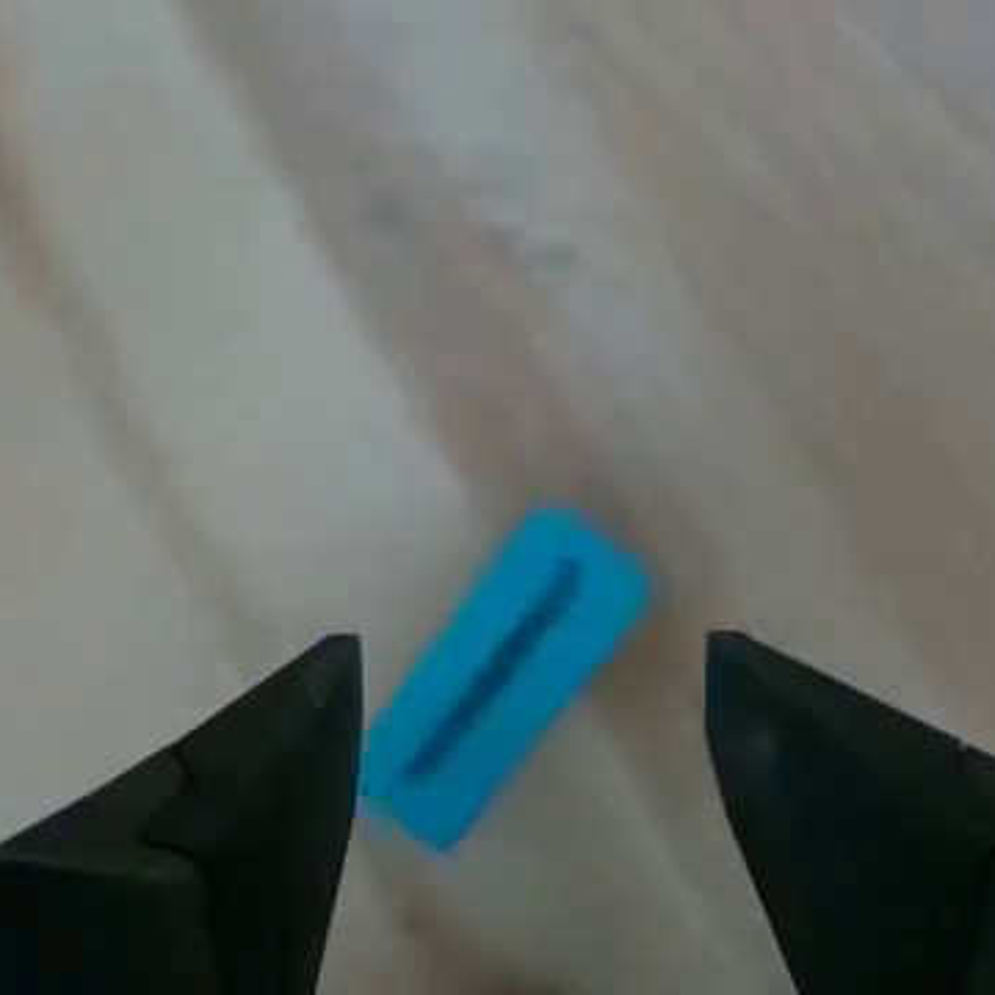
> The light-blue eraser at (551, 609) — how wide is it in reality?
About 21 mm.
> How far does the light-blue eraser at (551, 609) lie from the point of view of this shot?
About 132 mm.
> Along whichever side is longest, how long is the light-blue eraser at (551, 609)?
About 53 mm.
